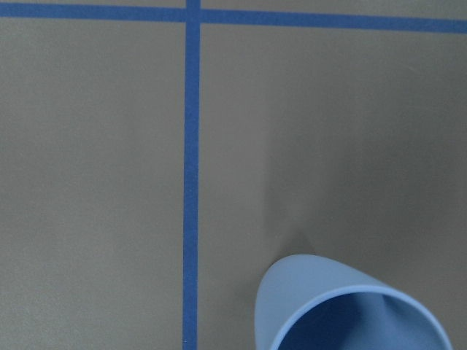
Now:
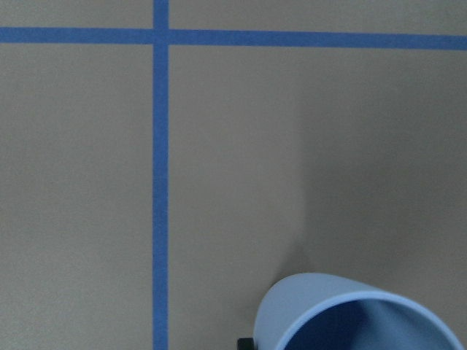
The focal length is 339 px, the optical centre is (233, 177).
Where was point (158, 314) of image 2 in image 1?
[185, 276]
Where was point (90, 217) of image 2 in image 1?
[123, 183]
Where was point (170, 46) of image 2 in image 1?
[201, 24]
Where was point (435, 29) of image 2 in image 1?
[449, 14]
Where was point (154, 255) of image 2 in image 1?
[182, 220]
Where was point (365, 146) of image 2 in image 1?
[382, 122]
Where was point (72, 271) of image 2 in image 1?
[105, 233]
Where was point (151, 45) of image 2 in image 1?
[184, 23]
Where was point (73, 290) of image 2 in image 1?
[105, 251]
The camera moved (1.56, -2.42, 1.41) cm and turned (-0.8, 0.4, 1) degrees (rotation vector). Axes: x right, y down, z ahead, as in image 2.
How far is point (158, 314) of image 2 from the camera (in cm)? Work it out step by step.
In image 1: (185, 276)
Lens distortion: small
Corrected for the turn = (185, 276) rotated by (0.8, -0.4, -1) degrees = (184, 272)
Parallax in y = 272 - 314 = -42 px
Pixels from centre = 272 - 177 = 95 px
Depth = (focal length × move down - pixels from centre × move ahead) / parallax = (339 × (-2.42) - 95 × 1.41) / (-42) = (-820.38 - 133.95) / (-42) = -954.33 / (-42) = 22.7 cm
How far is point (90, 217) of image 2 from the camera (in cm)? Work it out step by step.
In image 1: (123, 183)
Lens distortion: small
Corrected for the turn = (123, 183) rotated by (0.8, -0.4, -1) degrees = (120, 180)
Parallax in y = 180 - 217 = -37 px
Pixels from centre = 180 - 177 = 3 px
Depth = (focal length × move down - pixels from centre × move ahead) / parallax = (339 × (-2.42) - 3 × 1.41) / (-37) = (-820.38 - 4.23) / (-37) = -824.61 / (-37) = 22.3 cm
